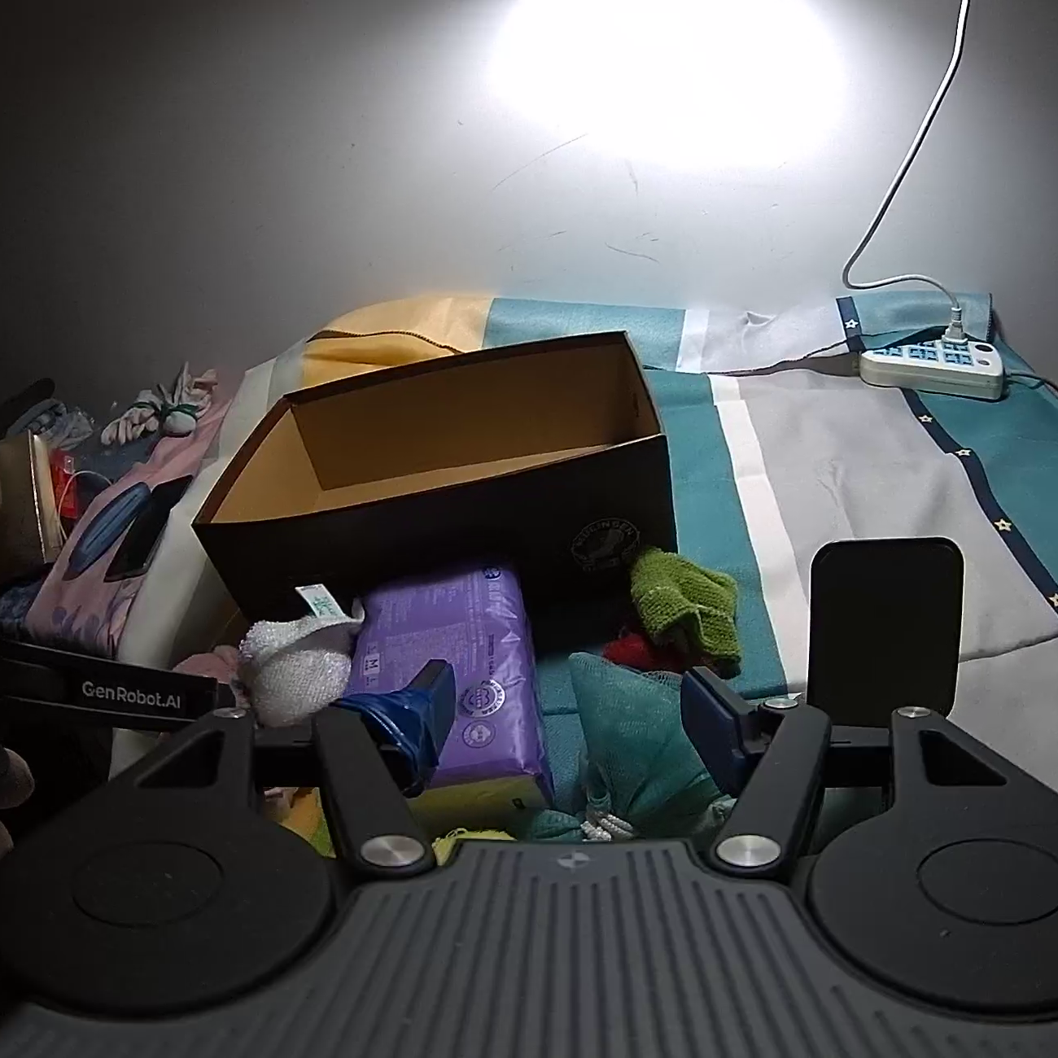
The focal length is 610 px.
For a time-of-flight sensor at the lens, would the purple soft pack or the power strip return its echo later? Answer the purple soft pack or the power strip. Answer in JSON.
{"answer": "the power strip"}
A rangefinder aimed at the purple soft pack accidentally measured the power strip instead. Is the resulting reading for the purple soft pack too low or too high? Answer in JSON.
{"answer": "too high"}
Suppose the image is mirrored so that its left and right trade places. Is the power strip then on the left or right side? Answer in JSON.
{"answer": "left"}
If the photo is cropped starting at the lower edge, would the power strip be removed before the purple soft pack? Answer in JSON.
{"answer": "no"}
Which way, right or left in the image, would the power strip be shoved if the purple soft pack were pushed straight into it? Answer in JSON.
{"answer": "right"}
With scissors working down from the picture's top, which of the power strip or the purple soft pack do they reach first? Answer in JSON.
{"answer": "the power strip"}
